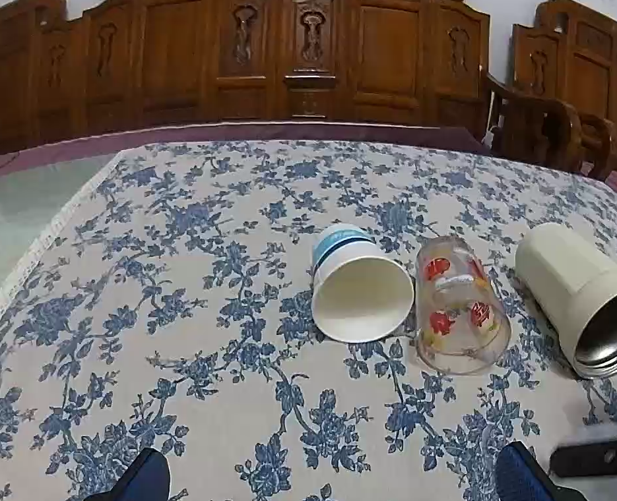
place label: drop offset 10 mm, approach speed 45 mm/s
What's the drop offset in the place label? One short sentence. The drop offset is 10 mm.
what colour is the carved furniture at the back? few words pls reddish brown
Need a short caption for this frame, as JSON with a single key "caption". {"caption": "Three drinking vessels lying on their sides on a patterned cloth"}
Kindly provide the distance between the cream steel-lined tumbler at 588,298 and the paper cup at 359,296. About 16.8cm
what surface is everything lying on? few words a cloth with blue flowers
